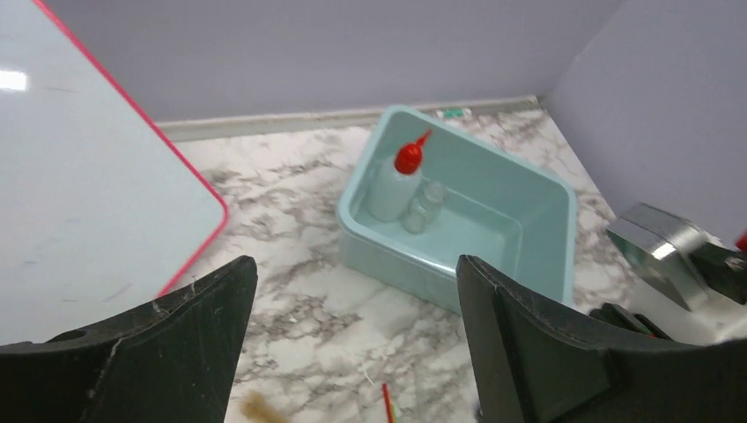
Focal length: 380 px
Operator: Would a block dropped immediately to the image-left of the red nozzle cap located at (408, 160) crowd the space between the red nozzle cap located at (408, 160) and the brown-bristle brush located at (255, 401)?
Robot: yes
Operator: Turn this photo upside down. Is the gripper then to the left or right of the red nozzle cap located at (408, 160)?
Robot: right
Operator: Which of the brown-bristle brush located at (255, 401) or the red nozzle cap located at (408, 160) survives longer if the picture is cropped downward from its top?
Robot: the brown-bristle brush
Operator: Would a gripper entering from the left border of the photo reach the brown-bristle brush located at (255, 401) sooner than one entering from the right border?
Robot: yes
